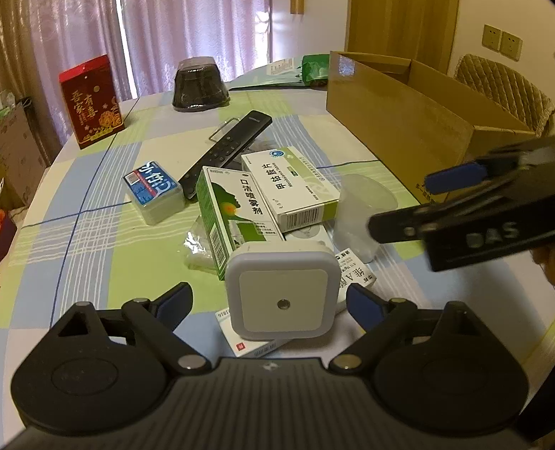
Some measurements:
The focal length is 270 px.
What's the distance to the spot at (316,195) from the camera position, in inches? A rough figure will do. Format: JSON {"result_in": 10}
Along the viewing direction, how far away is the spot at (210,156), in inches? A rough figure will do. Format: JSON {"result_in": 13}
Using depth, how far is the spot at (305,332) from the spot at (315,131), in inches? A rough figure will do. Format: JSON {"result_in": 14}
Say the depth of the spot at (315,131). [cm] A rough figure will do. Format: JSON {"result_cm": 43}
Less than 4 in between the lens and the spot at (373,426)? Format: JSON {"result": true}
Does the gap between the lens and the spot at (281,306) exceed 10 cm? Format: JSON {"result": true}
